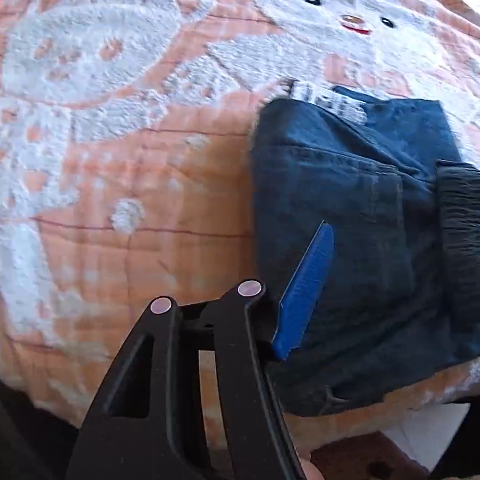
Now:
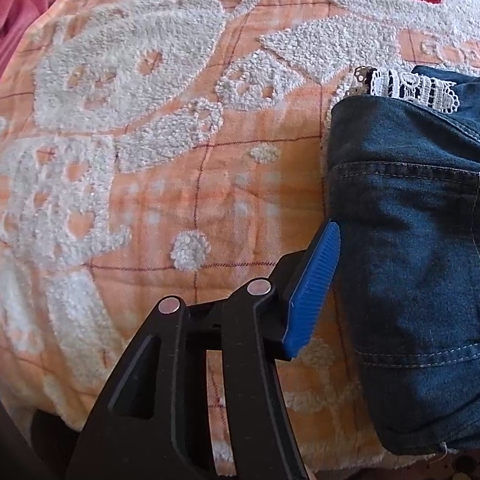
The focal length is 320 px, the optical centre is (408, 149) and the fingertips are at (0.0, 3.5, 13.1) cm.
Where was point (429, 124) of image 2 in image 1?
[337, 127]
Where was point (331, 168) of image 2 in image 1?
[254, 154]
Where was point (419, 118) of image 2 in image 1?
[330, 120]
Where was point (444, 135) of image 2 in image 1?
[349, 137]
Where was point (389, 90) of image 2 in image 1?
[307, 98]
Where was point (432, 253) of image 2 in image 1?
[333, 234]
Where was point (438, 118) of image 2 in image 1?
[345, 123]
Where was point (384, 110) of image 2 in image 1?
[303, 110]
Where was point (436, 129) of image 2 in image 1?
[342, 132]
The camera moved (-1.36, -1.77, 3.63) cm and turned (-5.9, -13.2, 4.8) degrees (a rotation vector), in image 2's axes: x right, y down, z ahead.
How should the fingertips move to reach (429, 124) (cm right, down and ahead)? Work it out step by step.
In image 1: (337, 127)
Lens distortion: too large to triangulate
Depth by eye ≈ 17.2 cm
Right of the camera = (x - centre x) × depth / focal length = (429 - 408) × 17.2 / 320 = 1.1 cm
Down from the camera = (y - centre y) × depth / focal length = (124 - 149) × 17.2 / 320 = -1.3 cm
Offset = (right, down, depth) - fingertips = (1.1, -1.3, 17.2) - (0.0, 3.5, 13.1) = (1.1, -4.8, 4.1) cm
If I closed now, would that point be between the fingertips? no
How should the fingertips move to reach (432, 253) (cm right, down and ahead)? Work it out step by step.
In image 1: (333, 234)
Lens distortion: small
With the camera's turn undone = (333, 234) rotated by (5.9, 13.2, -4.8) degrees = (414, 201)
Parallax in y = 201 - 253 = -52 px
Pixels from centre = 201 - 149 = 52 px
Depth = (focal length × move down - pixels from centre × move ahead) / parallax = (320 × (-1.77) - 52 × 3.63) / (-52) = (-566.4 - 188.76) / (-52) = -755.16 / (-52) = 14.5 cm
Right of the camera ≈ 1.1 cm
Down from the camera ≈ 4.9 cm
Offset = (right, down, depth) - fingertips = (1.1, 4.9, 14.5) - (0.0, 3.5, 13.1) = (1.1, 1.4, 1.4) cm
If I closed now, would that point be between the fingertips? maybe
